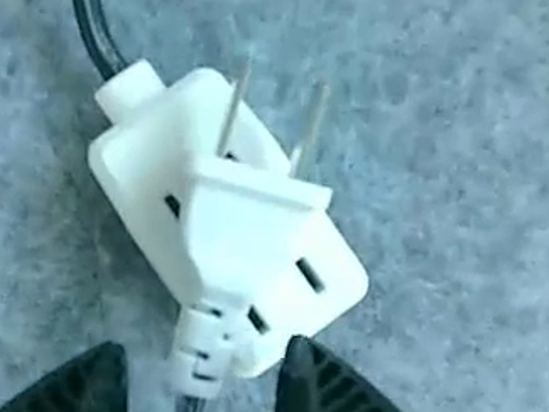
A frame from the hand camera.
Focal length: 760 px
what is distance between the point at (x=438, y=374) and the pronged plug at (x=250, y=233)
56mm
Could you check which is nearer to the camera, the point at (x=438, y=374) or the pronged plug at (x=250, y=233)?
the pronged plug at (x=250, y=233)
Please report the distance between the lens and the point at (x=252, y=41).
147mm
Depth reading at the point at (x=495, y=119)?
155mm
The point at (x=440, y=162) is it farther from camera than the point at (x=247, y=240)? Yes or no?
yes
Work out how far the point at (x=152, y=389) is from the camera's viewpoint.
144mm
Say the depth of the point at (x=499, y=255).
156mm
